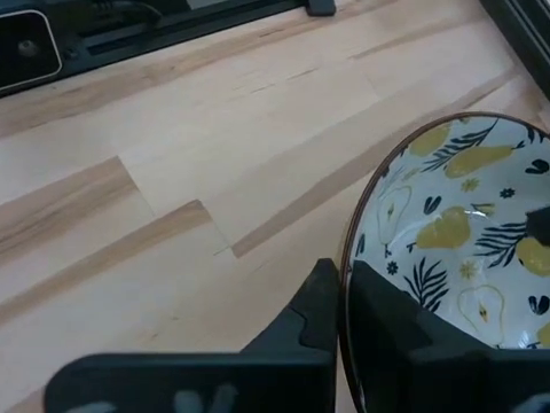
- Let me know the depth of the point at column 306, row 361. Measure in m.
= 0.036
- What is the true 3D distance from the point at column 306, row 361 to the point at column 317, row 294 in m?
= 0.046
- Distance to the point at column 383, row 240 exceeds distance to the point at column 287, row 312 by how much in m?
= 0.063
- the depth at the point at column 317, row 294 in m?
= 0.081
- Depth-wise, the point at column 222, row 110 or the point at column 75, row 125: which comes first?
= point at column 75, row 125
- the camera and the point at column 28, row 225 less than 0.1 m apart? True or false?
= False.
